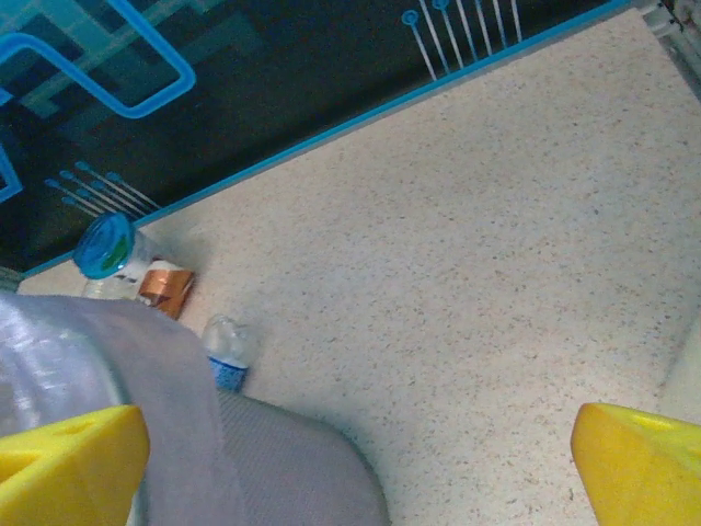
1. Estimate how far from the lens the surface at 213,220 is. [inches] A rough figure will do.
25 in
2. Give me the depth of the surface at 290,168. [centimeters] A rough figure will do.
61 cm
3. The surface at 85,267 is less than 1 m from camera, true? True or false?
true
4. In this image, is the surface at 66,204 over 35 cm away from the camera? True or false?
true
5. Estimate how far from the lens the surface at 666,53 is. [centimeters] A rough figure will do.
42 cm
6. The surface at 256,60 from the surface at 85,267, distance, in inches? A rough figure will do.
14 in
